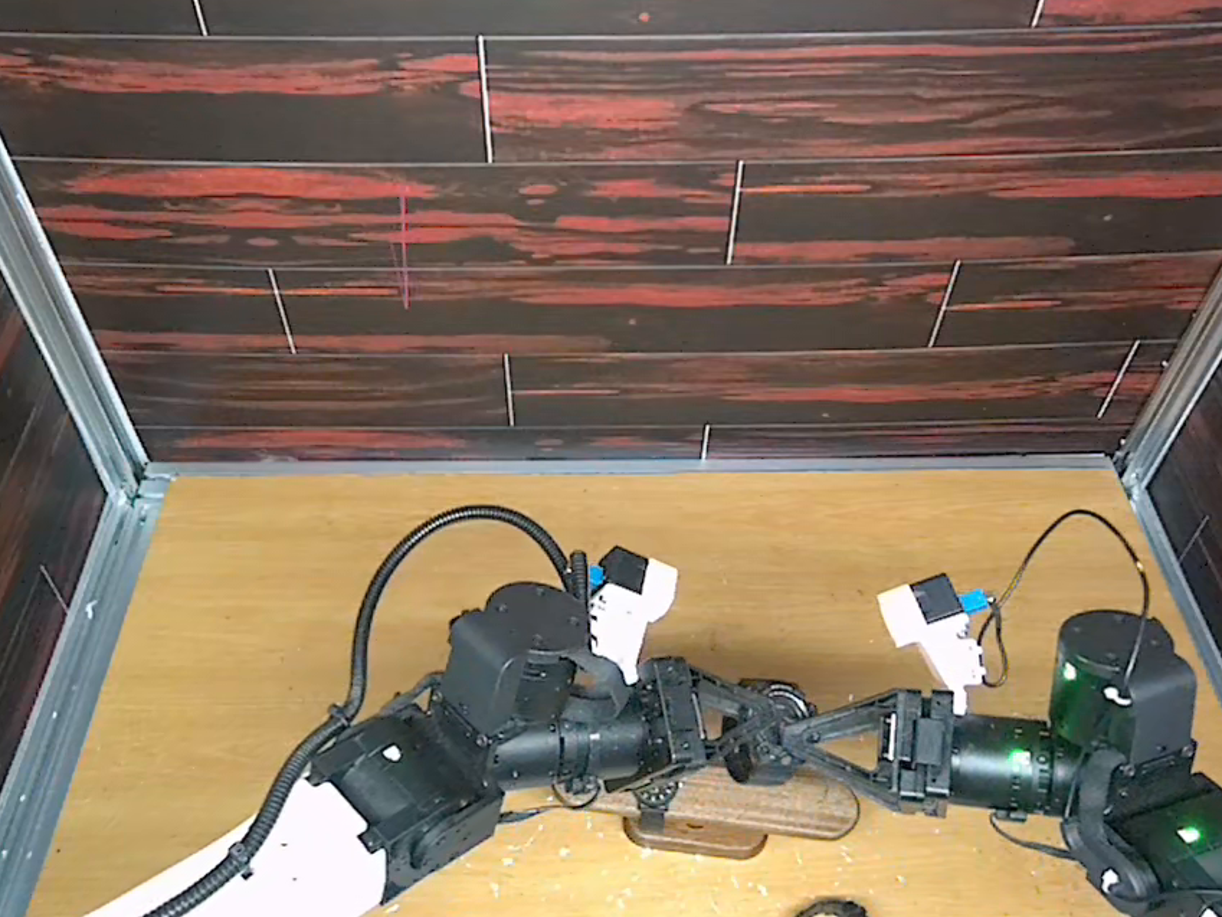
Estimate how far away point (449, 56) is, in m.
0.872
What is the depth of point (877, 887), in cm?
91.6
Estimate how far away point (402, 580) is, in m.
0.705
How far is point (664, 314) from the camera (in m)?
1.060
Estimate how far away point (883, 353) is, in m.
1.116
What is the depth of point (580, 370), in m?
1.131
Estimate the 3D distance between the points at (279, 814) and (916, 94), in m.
0.784
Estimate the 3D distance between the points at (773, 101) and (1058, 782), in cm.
61.1
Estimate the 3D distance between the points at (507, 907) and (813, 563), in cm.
50.2
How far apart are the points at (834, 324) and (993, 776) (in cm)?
59.8
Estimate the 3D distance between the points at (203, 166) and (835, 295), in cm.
60.8
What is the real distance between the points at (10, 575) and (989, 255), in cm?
100.4
